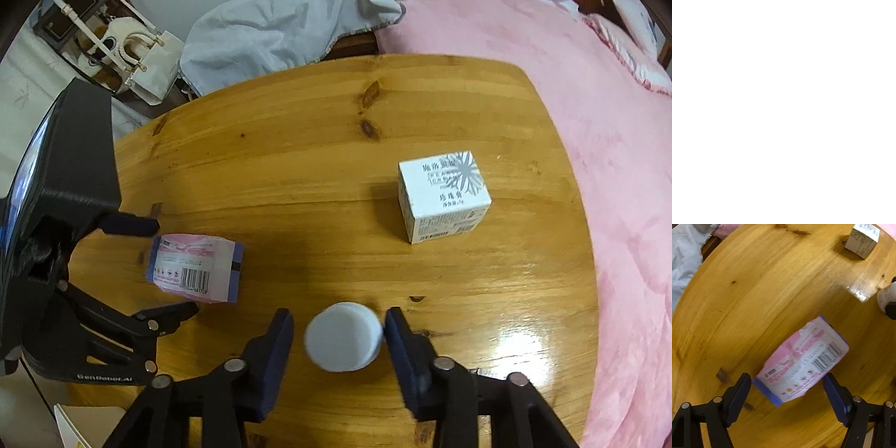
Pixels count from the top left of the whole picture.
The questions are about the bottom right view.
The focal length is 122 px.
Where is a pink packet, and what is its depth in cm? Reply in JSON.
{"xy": [801, 361], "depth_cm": 10.2}
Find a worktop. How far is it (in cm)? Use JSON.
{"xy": [756, 300], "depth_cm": 12.1}
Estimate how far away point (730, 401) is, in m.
0.07
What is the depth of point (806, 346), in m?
0.10
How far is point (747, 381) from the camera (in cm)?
10.2
